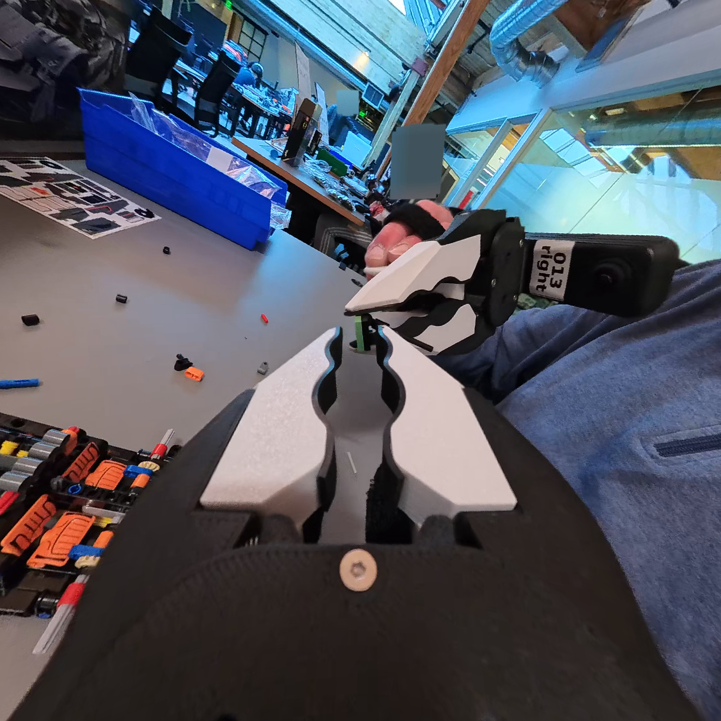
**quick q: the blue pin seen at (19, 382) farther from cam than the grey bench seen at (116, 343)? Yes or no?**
no

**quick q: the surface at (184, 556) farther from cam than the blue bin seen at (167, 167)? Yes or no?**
no

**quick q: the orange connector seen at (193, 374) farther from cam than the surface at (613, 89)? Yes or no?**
no

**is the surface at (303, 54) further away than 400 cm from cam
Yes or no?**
no

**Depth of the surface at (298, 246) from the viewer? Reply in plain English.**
From the lens, the surface at (298, 246) is about 73.2 cm away.

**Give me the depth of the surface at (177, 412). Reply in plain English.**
From where the picture was taken, the surface at (177, 412) is about 25.7 cm away.

